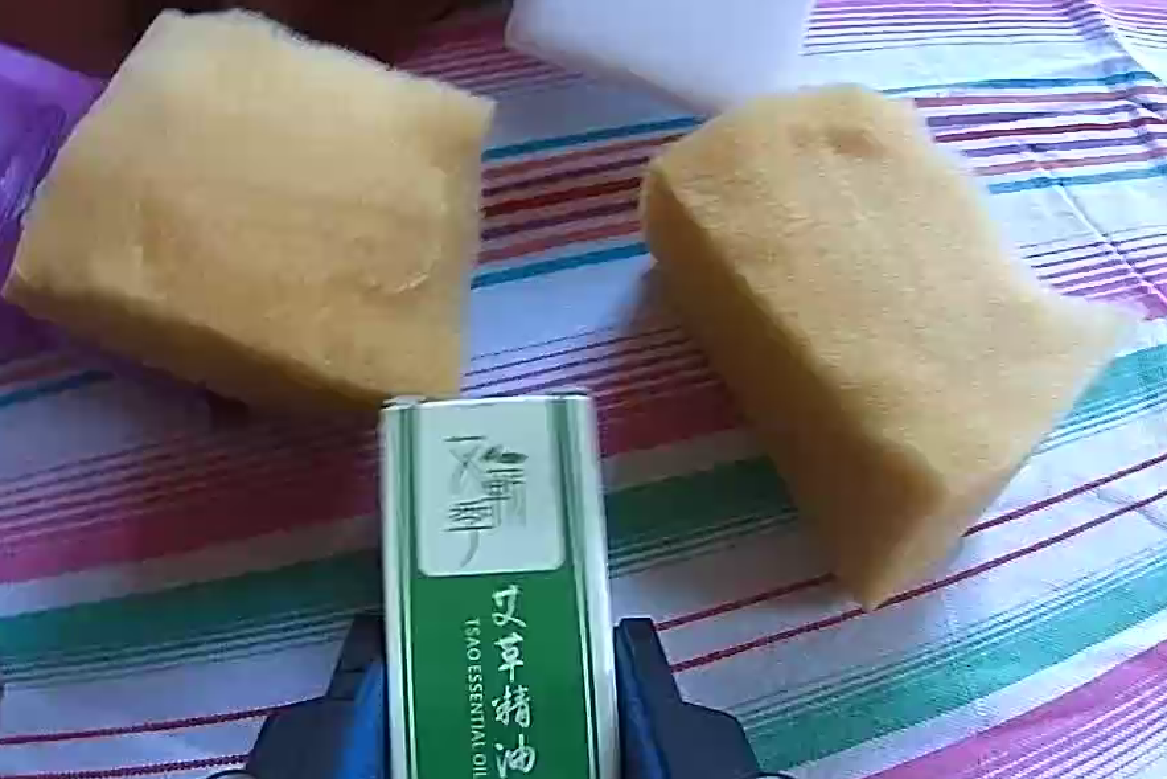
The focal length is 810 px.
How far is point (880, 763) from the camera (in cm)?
12.6
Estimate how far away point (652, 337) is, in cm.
15.3
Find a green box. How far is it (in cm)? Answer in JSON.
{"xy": [498, 607], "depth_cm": 10.7}
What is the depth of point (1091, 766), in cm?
12.0
